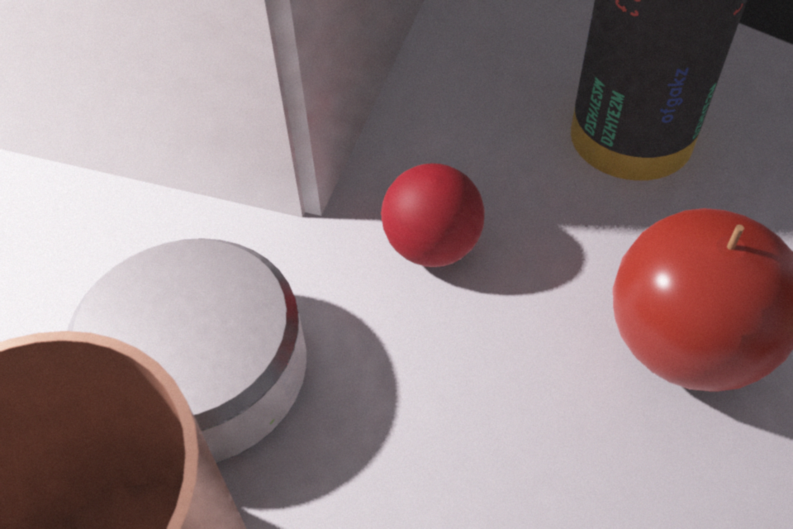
- the ball at pixel column 433, row 215 depth (from camera) (centimetres): 33.0
- the can at pixel column 208, row 332 depth (from camera) (centimetres): 30.3
- the spot at column 371, row 15 depth (from camera) (centimetres): 38.6
- the spot at column 278, row 311 depth (from camera) (centimetres): 30.7
- the spot at column 565, row 150 depth (from camera) (centimetres): 40.2
